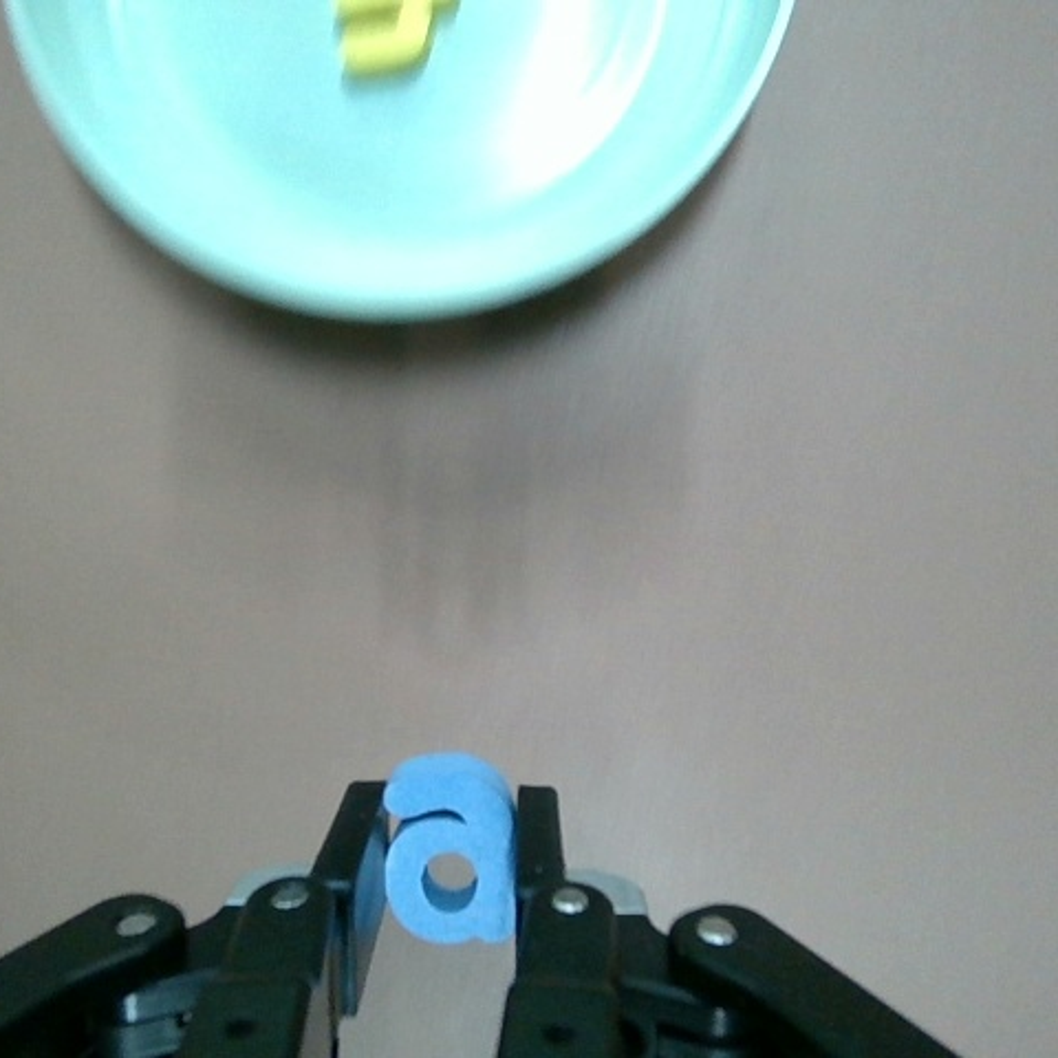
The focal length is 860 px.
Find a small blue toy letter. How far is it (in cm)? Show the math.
Position in the image: (450, 803)
Edge pixels: (447, 754), (451, 941)
Size in pixels = sqrt((451 - 447)^2 + (941 - 754)^2) = 187 px
Real size: about 3.0 cm
Depth = focal length * real size / size in pixels = 860 * 3.0 / 187 = 13.8 cm
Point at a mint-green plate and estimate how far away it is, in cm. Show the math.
Position in the image: (446, 188)
Edge pixels: (76, 159), (715, 159)
Size in pixels = 715 - 76 = 639 px
Real size: about 15.8 cm
Depth = focal length * real size / size in pixels = 860 * 15.8 / 639 = 21.3 cm
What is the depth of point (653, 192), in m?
0.214
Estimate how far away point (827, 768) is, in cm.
23.6
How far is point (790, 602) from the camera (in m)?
0.235
